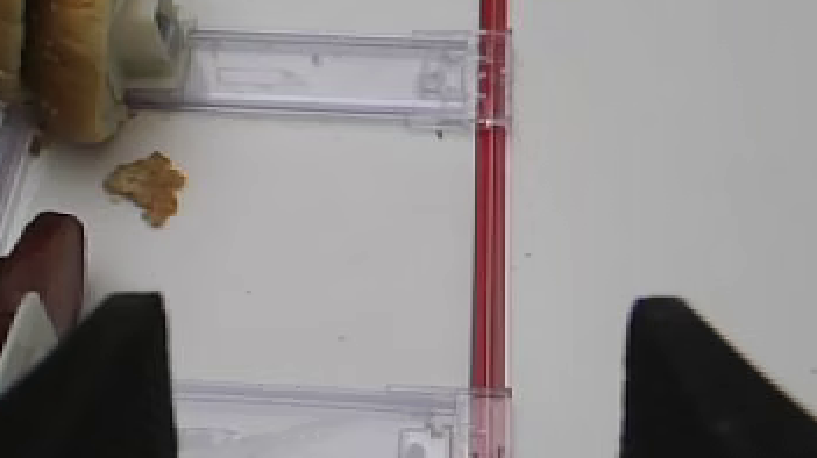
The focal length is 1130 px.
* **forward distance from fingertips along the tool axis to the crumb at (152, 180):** 240 millimetres
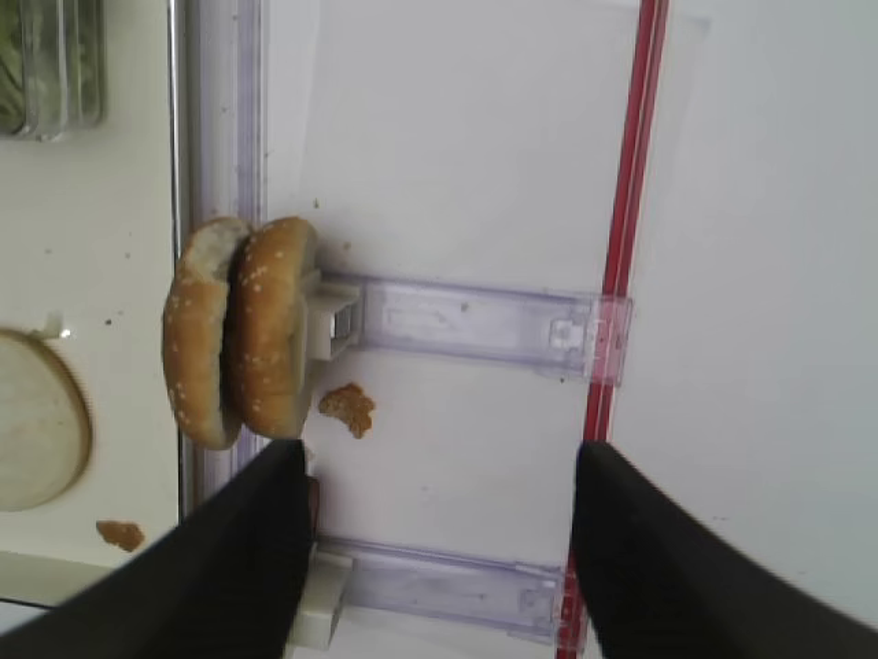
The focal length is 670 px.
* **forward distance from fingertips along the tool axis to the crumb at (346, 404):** 175 millimetres
